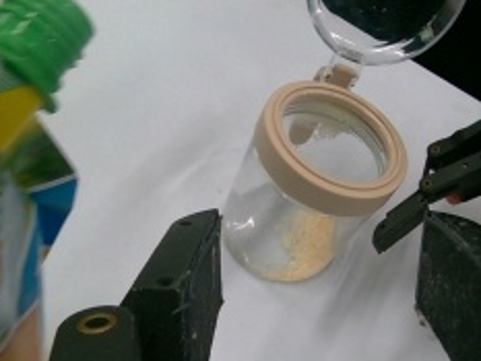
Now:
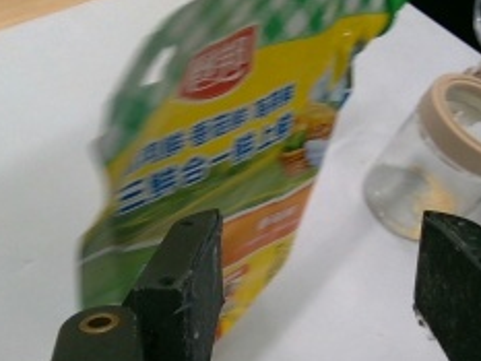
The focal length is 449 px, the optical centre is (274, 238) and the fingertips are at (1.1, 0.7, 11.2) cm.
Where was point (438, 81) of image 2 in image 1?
[275, 97]
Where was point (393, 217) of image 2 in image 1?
[258, 259]
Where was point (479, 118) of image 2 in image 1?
[341, 128]
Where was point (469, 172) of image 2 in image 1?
[325, 211]
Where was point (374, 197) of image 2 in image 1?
[235, 234]
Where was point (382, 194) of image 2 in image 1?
[246, 229]
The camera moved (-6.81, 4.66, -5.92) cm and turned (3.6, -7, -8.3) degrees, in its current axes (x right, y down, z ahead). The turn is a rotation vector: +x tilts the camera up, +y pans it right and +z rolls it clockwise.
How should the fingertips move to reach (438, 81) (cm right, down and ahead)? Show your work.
Same point in image 1: (275, 97)
Lens distortion: small
Without the rotation = (275, 97) rotated by (-3.6, 7, 8.3) degrees = (348, 132)
Parallax in x = 348 - 438 = -90 px
Pixels from centre = 348 - 274 = 74 px
Depth = (focal length * move right - pixels from centre * move ahead) / parallax = (449 * (-6.81) - 74 * (-5.92)) / (-90) = (-3057.69 - (-438.08)) / (-90) = -2619.61 / (-90) = 29.1 cm
Right of the camera = (x - centre x) * depth / focal length = (438 - 274) * 29.1 / 449 = 10.6 cm
Down from the camera = (y - centre y) * depth / focal length = (81 - 238) * 29.1 / 449 = -10.2 cm
From the fingertips = (right, down, depth) - fingertips = (10.6, -10.2, 29.1) - (1.1, 0.7, 11.2) = (9.5, -10.9, 17.9) cm
Between the fingers? no
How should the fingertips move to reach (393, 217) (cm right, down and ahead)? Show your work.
Same point in image 1: (258, 259)
Lens distortion: small
Without the rotation = (258, 259) rotated by (-3.6, 7, 8.3) degrees = (308, 289)
Parallax in x = 308 - 393 = -85 px
Pixels from centre = 308 - 274 = 34 px
Depth = (focal length * move right - pixels from centre * move ahead) / parallax = (449 * (-6.81) - 34 * (-5.92)) / (-85) = (-3057.69 - (-201.28)) / (-85) = -2856.41 / (-85) = 33.6 cm
Right of the camera = (x - centre x) * depth / focal length = (393 - 274) * 33.6 / 449 = 8.9 cm
Down from the camera = (y - centre y) * depth / focal length = (217 - 238) * 33.6 / 449 = -1.6 cm
From the fingertips = (right, down, depth) - fingertips = (8.9, -1.6, 33.6) - (1.1, 0.7, 11.2) = (7.8, -2.3, 22.4) cm
Between the fingers? no
